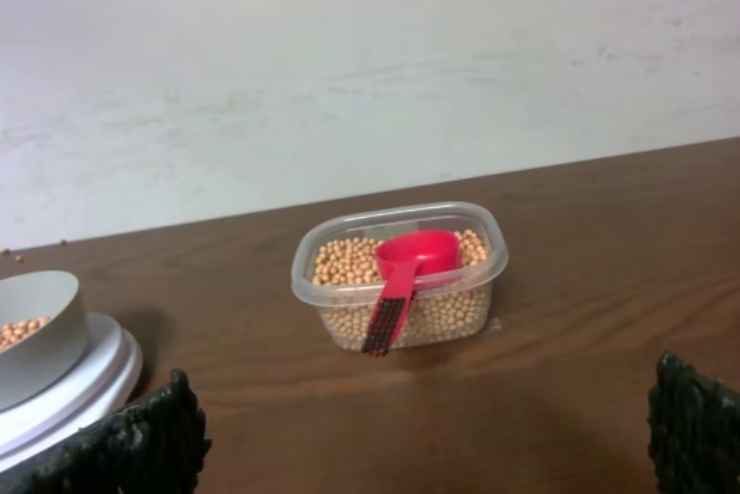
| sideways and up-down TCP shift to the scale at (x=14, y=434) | left 250 millimeters; down 150 millimeters |
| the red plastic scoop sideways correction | right 15 millimeters |
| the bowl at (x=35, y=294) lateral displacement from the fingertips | left 301 millimeters |
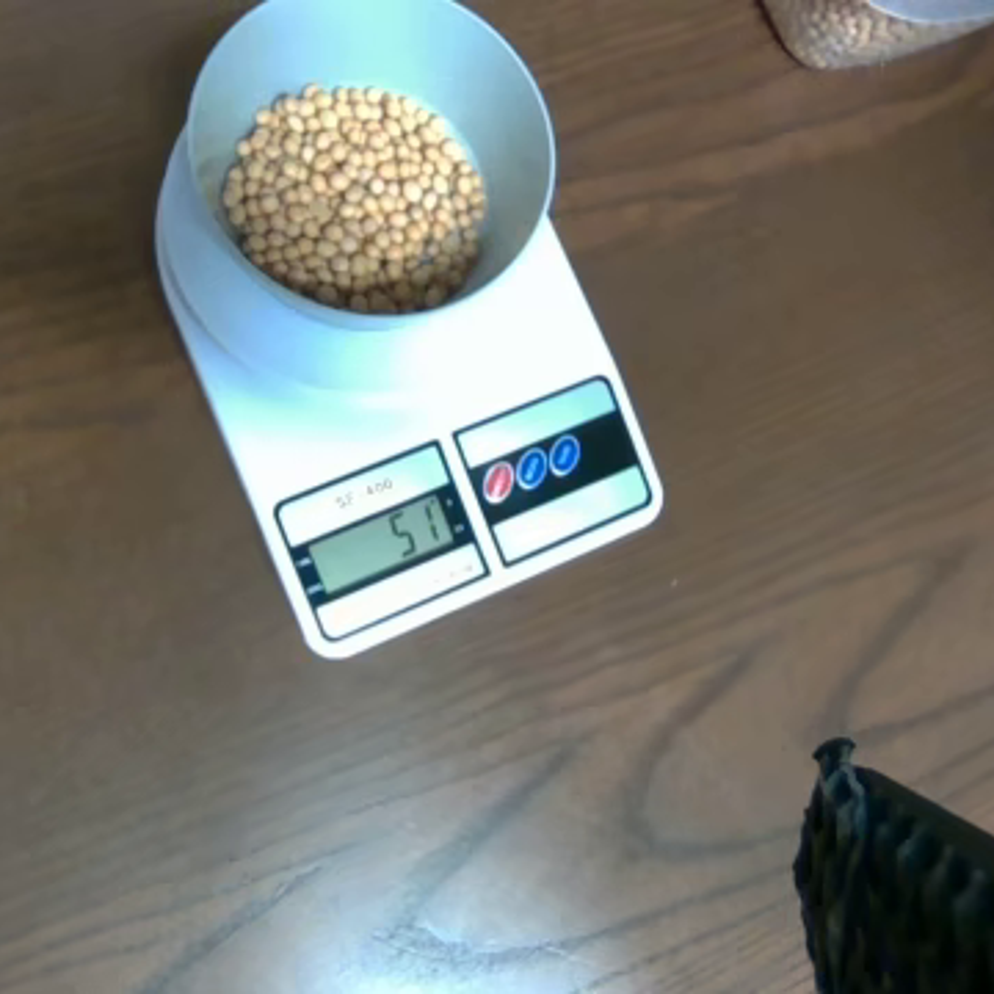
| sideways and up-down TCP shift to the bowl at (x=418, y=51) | right 9 millimeters; up 75 millimeters |
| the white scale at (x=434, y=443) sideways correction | right 16 millimeters |
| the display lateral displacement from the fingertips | right 2 millimeters |
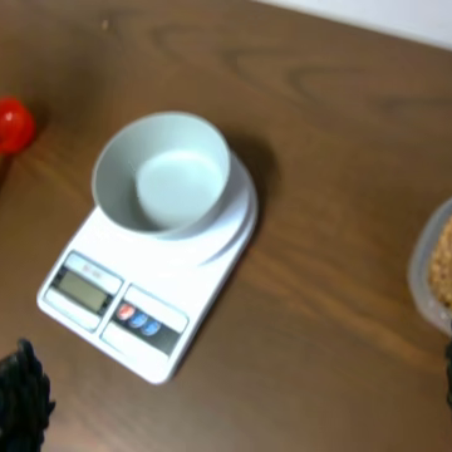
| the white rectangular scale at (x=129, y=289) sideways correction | left 96 millimeters |
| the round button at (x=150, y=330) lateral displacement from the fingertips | left 74 millimeters |
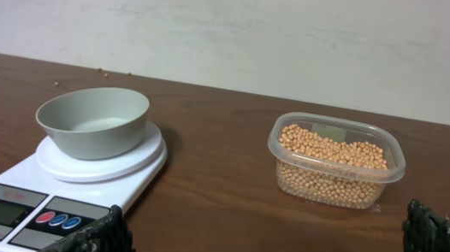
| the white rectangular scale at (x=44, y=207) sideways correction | left 224 millimeters |
